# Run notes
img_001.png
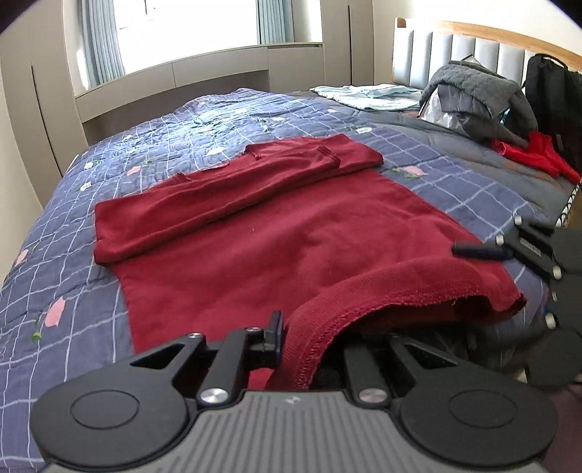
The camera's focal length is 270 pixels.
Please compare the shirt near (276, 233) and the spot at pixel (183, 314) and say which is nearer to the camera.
the spot at pixel (183, 314)

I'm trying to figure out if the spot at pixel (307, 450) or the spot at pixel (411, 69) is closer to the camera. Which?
the spot at pixel (307, 450)

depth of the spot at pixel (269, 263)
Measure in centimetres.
26.8 cm

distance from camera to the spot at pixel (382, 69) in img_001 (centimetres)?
185.8 cm

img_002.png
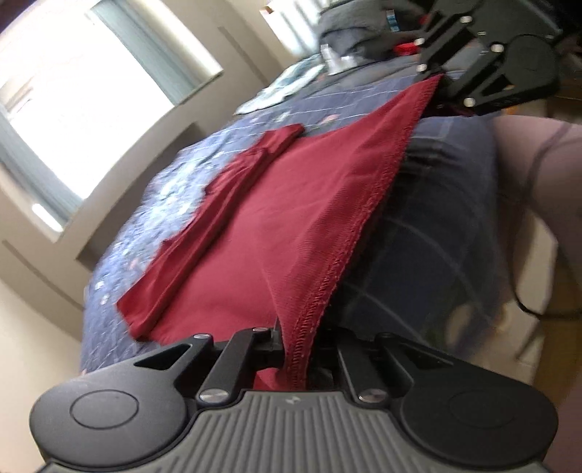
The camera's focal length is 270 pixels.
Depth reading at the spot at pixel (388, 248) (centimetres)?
19.9 cm

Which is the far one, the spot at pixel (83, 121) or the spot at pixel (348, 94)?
the spot at pixel (83, 121)

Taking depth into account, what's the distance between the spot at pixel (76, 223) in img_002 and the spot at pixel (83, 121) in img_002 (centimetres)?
107.3 cm

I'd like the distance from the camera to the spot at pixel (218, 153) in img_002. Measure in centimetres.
83.0 cm

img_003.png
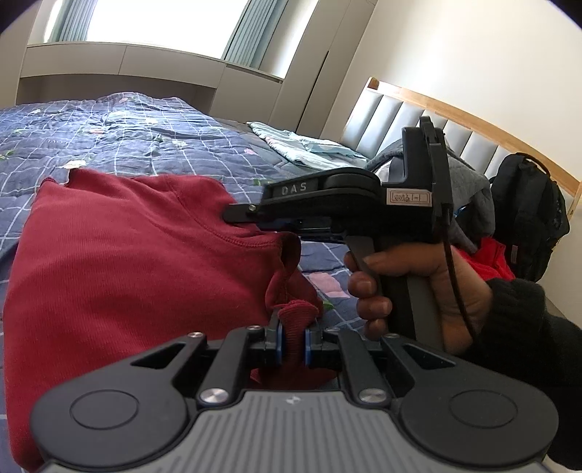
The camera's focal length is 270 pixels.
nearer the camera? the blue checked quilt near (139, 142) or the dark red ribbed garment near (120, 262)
the dark red ribbed garment

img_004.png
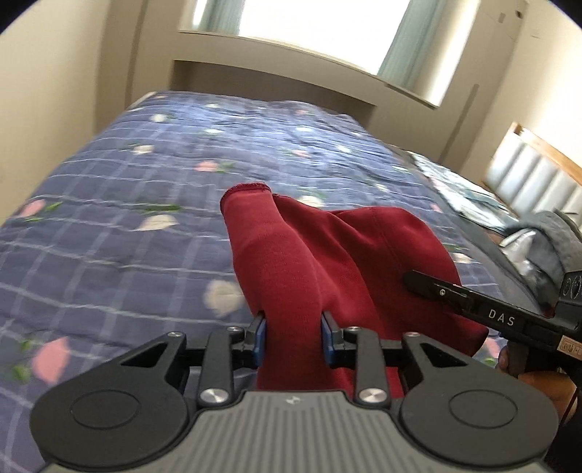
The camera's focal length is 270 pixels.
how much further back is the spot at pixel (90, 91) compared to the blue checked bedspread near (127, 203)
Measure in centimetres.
75.1 cm

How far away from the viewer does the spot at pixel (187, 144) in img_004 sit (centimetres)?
56.4 cm

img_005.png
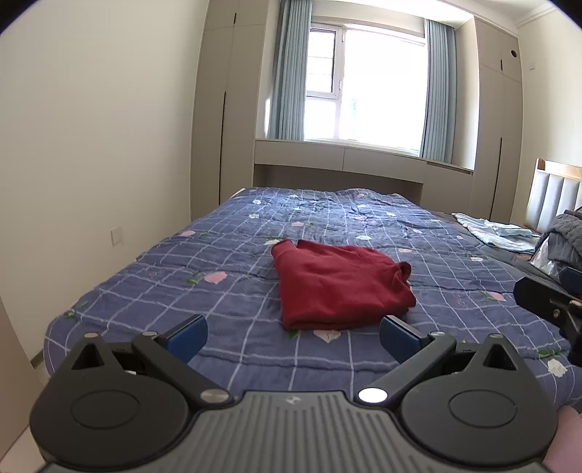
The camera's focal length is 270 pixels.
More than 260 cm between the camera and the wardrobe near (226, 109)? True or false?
false

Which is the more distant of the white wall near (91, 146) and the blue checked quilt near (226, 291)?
the white wall

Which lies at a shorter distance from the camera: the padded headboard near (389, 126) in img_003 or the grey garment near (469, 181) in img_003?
the grey garment

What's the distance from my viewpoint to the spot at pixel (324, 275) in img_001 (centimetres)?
23.8 cm

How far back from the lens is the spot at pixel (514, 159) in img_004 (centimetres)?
121.9 cm

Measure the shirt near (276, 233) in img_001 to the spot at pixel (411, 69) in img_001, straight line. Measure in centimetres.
180.2 cm

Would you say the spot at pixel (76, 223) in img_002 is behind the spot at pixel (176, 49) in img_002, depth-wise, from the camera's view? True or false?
false

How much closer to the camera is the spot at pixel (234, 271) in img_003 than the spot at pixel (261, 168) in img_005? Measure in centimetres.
199.4 cm

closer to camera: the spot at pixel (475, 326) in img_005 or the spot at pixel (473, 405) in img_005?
the spot at pixel (473, 405) in img_005

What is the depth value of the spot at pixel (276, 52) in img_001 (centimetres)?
155.7 cm

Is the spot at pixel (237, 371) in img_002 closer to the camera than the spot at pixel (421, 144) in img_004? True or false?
true

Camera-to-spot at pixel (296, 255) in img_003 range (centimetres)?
21.0 cm

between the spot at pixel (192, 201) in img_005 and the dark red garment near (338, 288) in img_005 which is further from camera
the spot at pixel (192, 201) in img_005

